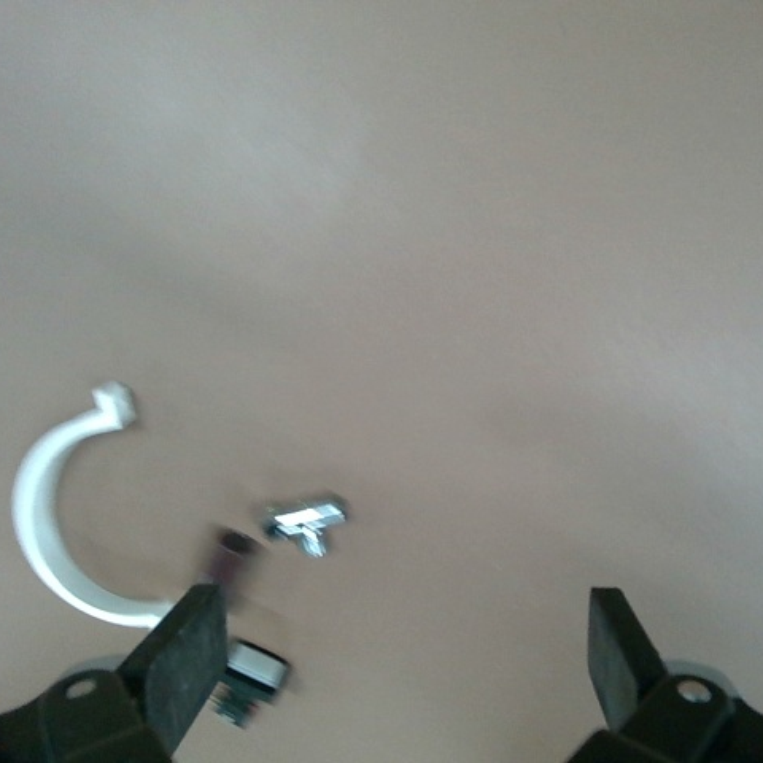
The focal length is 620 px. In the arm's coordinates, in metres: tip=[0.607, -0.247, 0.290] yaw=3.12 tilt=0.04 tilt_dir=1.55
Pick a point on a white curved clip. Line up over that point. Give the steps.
White curved clip: at (35, 523)
Where the gripper would land: (431, 421)
Error right in the picture ≈ -0.298 m
Error up in the picture ≈ -0.071 m
Picture right, in the arm's axes = (cos(yaw), sin(yaw)) = (cos(3.12), sin(3.12)) = (-1.000, 0.022)
Picture up, in the arm's axes = (-sin(yaw), cos(yaw)) = (-0.022, -1.000)
Move = error right × picture right + error up × picture up = -0.298 × (-1.000, 0.022) + (-0.071) × (-0.022, -1.000) = (0.300, 0.064) m
Target = tip + move = (0.607, -0.247) + (0.300, 0.064) = (0.907, -0.183) m
Distance to move = √(0.300² + 0.064²) = 0.307 m
Lined up to begin with (within 0.02 m)? 0.307 ≥ 0.02, so no
